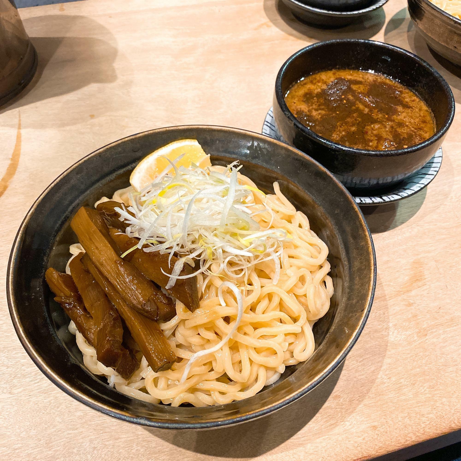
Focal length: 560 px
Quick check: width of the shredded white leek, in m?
0.10
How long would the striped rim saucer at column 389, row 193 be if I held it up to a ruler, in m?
0.12
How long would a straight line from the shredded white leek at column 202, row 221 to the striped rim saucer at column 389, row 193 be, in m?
0.14
